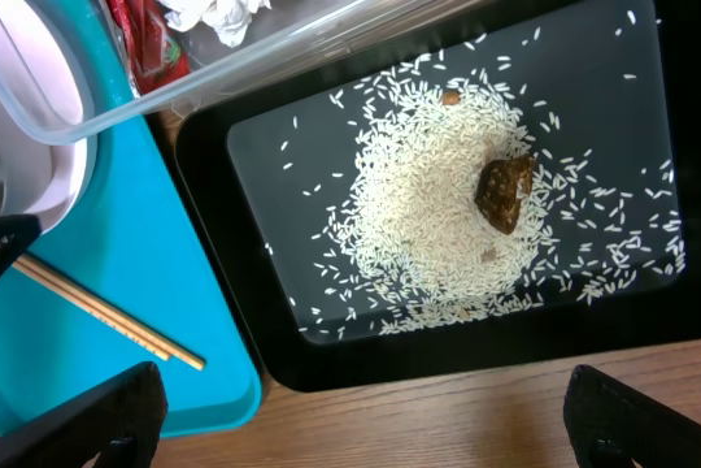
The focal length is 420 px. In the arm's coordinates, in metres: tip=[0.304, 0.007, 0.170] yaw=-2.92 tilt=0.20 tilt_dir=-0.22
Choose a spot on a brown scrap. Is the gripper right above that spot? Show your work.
Brown scrap: at (505, 180)
Going straight down, the gripper lands at: (414, 196)
Gap right in the picture ≈ 0.047 m
Gap up in the picture ≈ 0.017 m
Picture right, in the arm's axes = (cos(yaw), sin(yaw)) = (cos(-2.92), sin(-2.92)) = (-0.976, -0.220)
Picture up, in the arm's axes = (-sin(yaw), cos(yaw)) = (0.220, -0.976)
Move = gap right * picture right + gap up * picture up = 0.047 * (-0.976, -0.220) + 0.017 * (0.220, -0.976) = (-0.042, -0.027) m
Target = tip + move = (0.304, 0.007) + (-0.042, -0.027) = (0.262, -0.020) m
Distance to move = sqrt((-0.042)^2 + (-0.027)^2) = 0.050 m
Lined up (within 0.02 m)? 0.050 >= 0.02, so no
